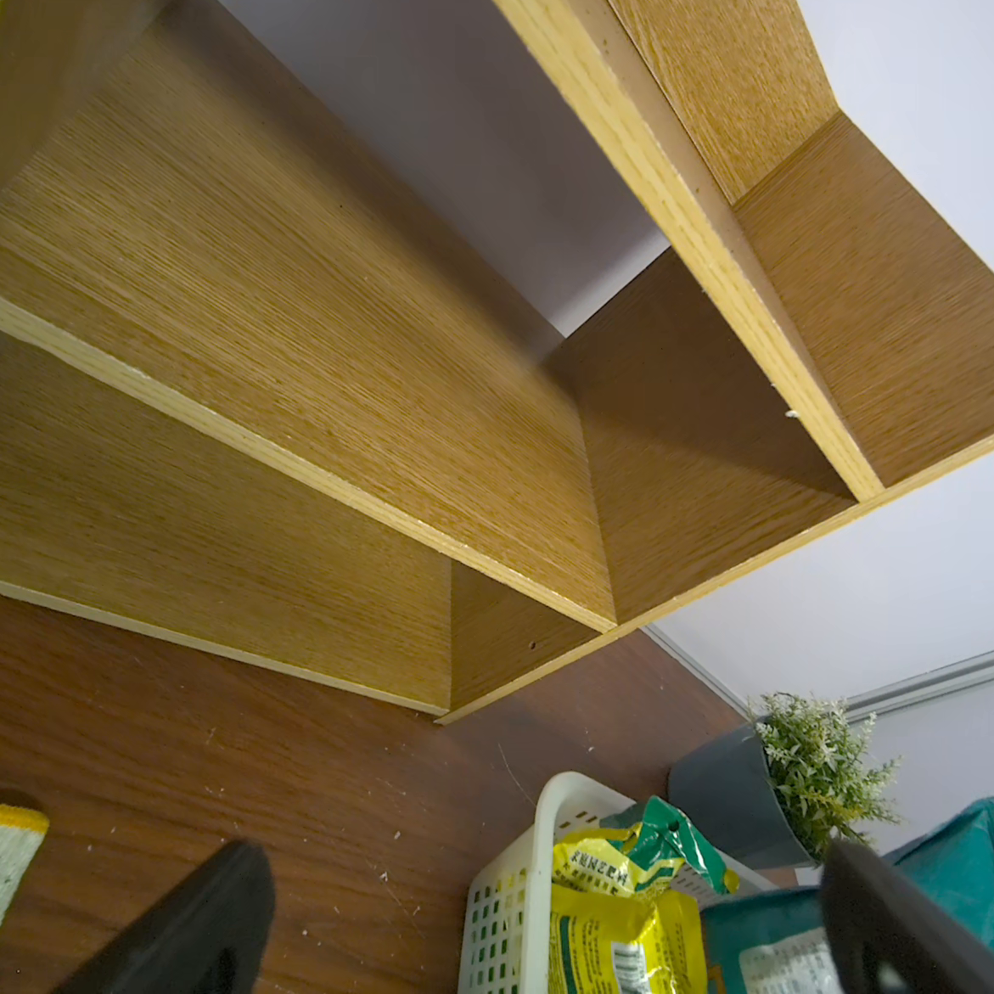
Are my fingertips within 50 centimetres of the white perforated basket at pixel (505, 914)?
Yes

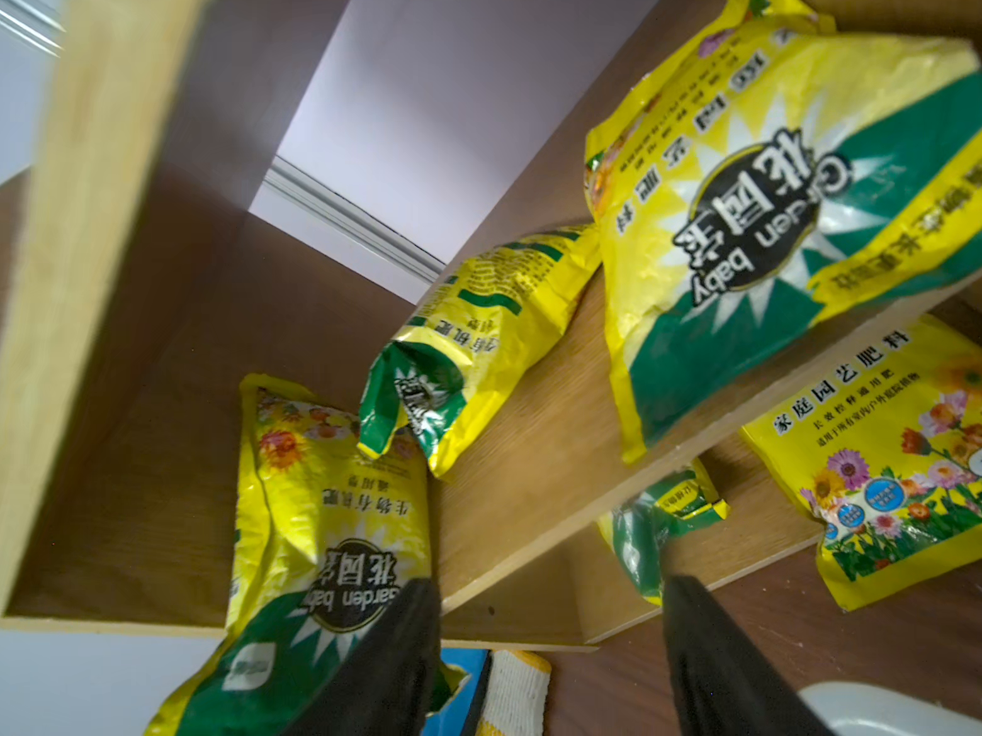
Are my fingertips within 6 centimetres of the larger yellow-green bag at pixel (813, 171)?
No

